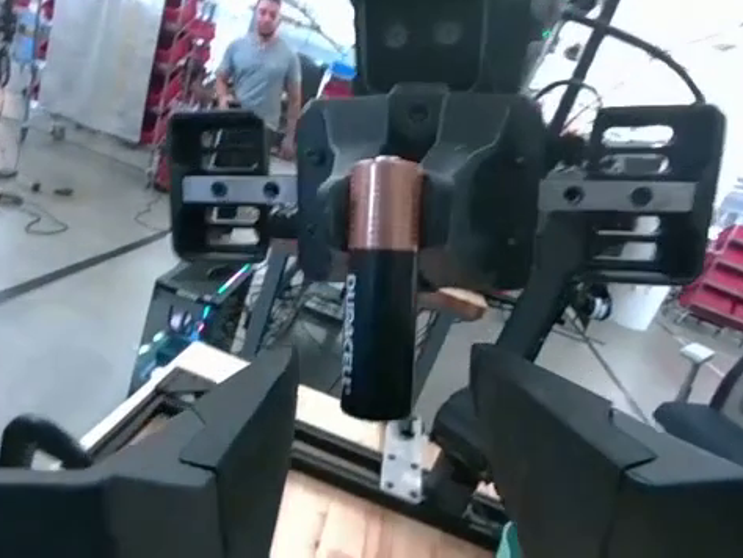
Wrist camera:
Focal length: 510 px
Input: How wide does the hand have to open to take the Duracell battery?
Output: 1.4 cm
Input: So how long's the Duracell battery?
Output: 5.2 cm
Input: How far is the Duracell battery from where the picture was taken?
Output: 10.1 cm
